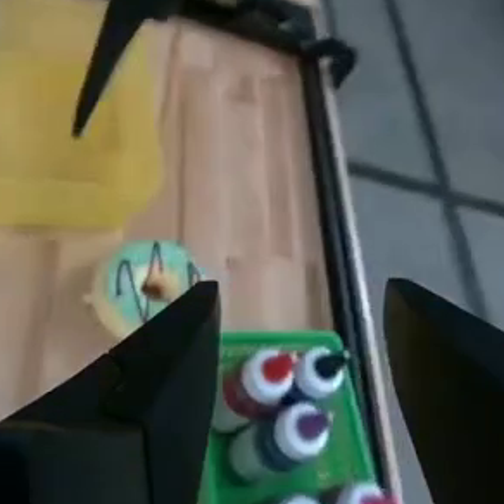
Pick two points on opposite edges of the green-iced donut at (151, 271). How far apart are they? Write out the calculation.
Actual size: about 7.7 cm
Opposite edges: (97, 313), (181, 247)
Apparent size = sqrt((181 - 97)^2 + (313 - 247)^2) = 107 px
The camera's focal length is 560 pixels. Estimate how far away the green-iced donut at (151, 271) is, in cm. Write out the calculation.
Distance from the camera = focal length * actual size / apparent size = 560 * 7.7 / 107 = 40.3 cm
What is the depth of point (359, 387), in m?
0.434
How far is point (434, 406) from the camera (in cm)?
8.3
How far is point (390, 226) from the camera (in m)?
1.871
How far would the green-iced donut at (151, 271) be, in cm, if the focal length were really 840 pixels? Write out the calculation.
Distance from the camera = focal length * actual size / apparent size = 840 * 7.7 / 107 = 60.4 cm
